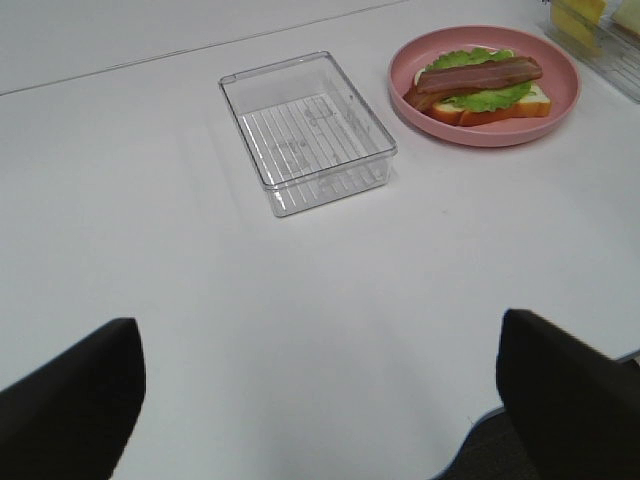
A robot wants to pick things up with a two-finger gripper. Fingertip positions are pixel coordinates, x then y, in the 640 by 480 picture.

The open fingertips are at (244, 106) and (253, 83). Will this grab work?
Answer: No

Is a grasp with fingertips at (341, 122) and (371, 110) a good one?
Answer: Yes

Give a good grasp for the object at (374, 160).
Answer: [[236, 156], [257, 154]]

